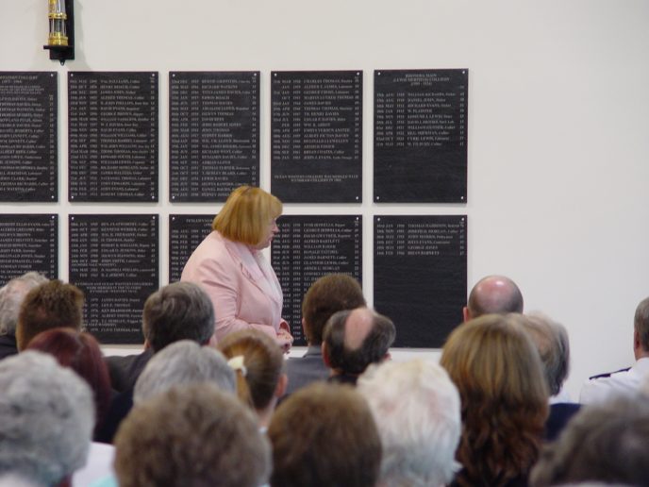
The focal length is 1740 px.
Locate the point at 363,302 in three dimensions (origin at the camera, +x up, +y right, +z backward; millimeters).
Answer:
(-232, 154, -6828)

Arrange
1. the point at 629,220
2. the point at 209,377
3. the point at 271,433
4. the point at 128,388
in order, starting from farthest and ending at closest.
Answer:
1. the point at 629,220
2. the point at 128,388
3. the point at 209,377
4. the point at 271,433

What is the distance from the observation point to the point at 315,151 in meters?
9.57

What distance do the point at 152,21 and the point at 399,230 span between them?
5.90 feet

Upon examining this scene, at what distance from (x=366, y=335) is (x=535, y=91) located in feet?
13.9

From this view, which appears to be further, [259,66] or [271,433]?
[259,66]

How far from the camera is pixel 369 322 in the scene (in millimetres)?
5469

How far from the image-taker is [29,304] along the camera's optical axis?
240 inches

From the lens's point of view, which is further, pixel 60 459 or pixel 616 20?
pixel 616 20

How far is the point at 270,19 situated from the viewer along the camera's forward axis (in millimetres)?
9547

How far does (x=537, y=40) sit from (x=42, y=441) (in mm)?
6608

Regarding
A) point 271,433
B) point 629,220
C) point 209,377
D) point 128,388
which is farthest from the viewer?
point 629,220

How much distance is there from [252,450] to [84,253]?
23.8 feet

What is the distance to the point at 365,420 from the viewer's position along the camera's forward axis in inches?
116

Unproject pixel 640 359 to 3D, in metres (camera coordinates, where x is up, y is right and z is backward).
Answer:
(-0.43, 1.17, -6.44)

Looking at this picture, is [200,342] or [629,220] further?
[629,220]

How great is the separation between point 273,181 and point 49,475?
6.47 metres

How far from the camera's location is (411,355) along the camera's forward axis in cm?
954

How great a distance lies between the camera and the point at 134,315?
31.8ft

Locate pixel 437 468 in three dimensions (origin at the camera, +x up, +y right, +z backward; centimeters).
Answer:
(-47, 23, -360)

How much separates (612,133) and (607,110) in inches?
4.9

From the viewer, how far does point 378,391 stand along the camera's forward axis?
12.2ft

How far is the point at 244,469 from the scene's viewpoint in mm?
2545
